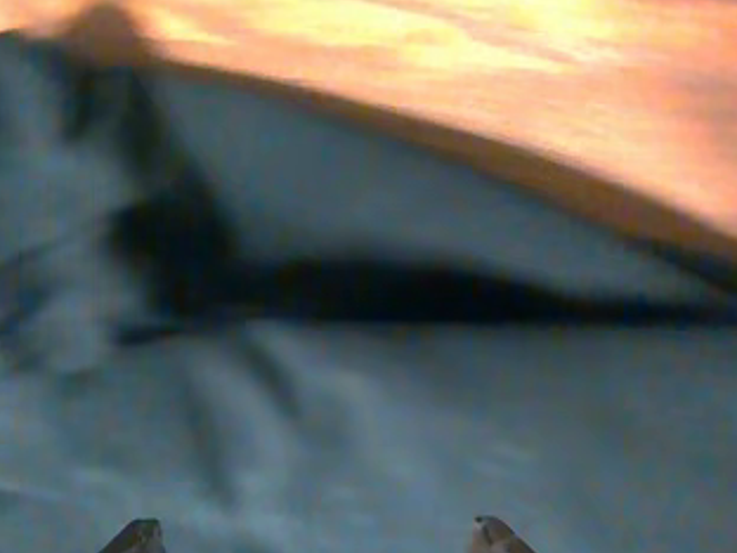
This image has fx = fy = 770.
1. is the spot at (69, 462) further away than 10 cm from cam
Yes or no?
Yes.
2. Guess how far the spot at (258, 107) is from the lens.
24.6 cm.
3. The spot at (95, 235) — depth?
23.5 cm.
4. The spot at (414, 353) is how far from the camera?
20.6 cm.
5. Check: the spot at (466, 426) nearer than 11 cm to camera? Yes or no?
No.
